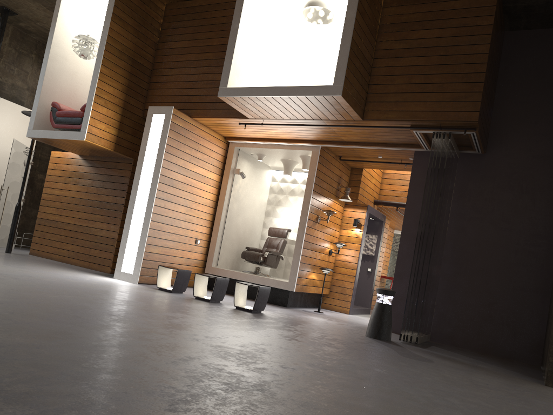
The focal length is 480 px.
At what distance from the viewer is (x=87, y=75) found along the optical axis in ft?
31.9

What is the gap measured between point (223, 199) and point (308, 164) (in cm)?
181

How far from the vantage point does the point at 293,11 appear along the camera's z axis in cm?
857

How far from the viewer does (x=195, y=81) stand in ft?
28.5

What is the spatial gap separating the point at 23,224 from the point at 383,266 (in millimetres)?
10164

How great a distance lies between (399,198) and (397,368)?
23.7 ft

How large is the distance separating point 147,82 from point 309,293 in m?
5.20

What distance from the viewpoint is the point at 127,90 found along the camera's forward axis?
880 centimetres

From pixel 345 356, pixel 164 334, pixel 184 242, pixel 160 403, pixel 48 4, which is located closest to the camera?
pixel 160 403

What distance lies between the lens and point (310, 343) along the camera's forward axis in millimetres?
4939

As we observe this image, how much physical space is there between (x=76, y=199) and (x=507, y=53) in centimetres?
831

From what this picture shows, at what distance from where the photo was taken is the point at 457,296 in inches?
293

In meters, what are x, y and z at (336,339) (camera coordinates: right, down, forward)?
(0.71, 1.28, 5.69)

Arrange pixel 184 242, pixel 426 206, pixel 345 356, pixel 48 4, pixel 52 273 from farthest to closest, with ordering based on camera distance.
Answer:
pixel 48 4 → pixel 184 242 → pixel 52 273 → pixel 426 206 → pixel 345 356

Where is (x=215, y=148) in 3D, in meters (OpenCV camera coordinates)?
(-1.19, -1.63, 9.39)

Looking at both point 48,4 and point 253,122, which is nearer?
point 253,122

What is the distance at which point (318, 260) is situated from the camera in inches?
368

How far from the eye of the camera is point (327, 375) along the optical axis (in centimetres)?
355

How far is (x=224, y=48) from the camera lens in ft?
27.9

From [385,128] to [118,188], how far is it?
5.15 meters

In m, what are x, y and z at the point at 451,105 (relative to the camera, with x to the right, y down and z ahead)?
(2.38, -1.71, 6.50)

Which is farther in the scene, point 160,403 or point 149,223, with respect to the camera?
point 149,223

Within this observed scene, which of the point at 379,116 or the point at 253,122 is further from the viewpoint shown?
the point at 253,122
